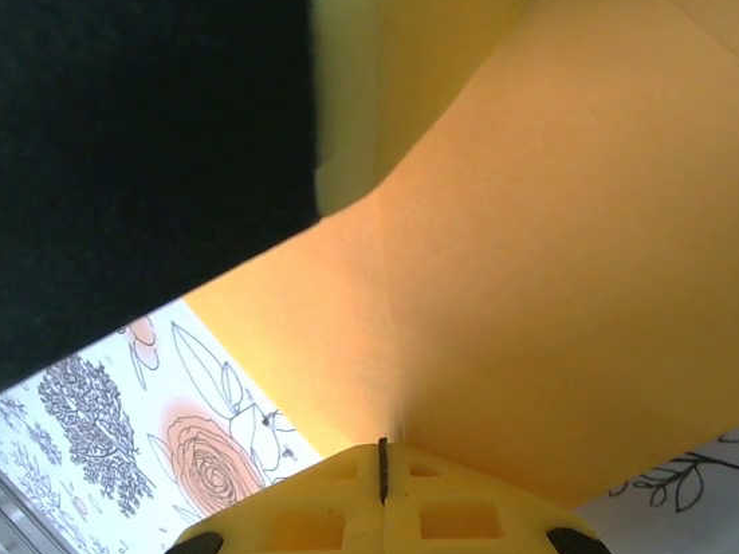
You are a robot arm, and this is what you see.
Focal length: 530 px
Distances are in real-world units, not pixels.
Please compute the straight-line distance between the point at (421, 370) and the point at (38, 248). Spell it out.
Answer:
Six centimetres.
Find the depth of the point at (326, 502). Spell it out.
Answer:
Seven centimetres.
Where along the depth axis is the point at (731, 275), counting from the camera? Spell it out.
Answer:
Six centimetres.
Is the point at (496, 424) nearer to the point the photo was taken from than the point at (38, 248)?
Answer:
Nope.
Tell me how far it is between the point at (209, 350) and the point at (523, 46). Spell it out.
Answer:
Nine centimetres.
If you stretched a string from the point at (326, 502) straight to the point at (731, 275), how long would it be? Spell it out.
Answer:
Six centimetres.
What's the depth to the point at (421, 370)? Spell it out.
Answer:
Nine centimetres.
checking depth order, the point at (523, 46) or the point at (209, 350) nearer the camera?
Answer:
The point at (523, 46).
